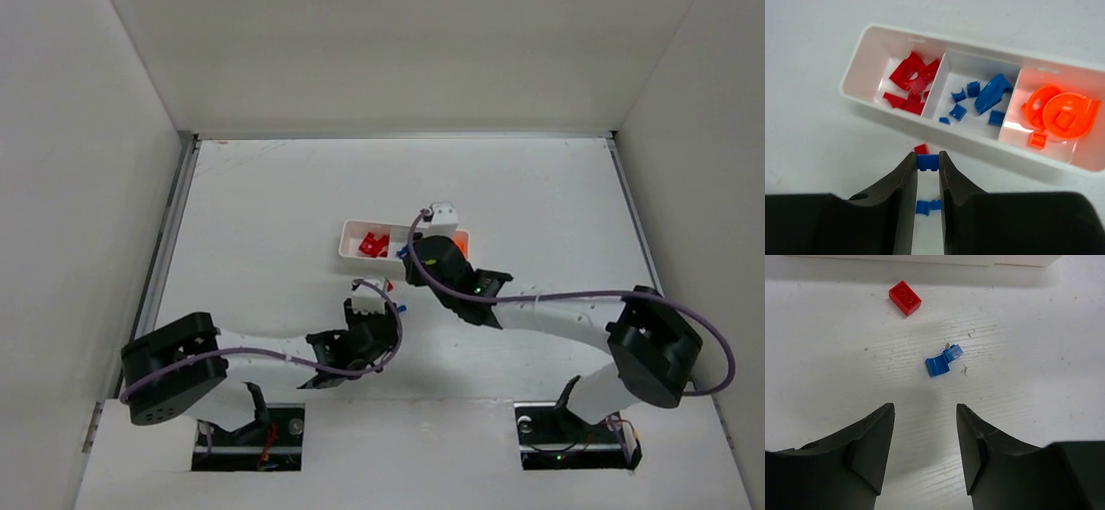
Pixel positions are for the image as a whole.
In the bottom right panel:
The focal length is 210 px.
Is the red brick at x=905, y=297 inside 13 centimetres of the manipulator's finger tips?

yep

